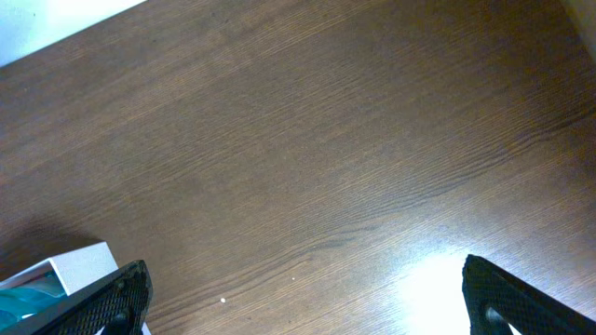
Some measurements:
Q1. What depth would a depth sensor at the camera report for the spot at pixel <122, 111>? Use cm.
A1. Approx. 41.0 centimetres

Q2. Report the point-to-point distance between the spot at pixel <122, 111> and the spot at pixel <189, 153>. Use cm.
A2. Approx. 11.0 centimetres

Q3. I'd like the distance from the camera to the spot at pixel <292, 288>. Use cm.
A3. Approx. 39.8 centimetres

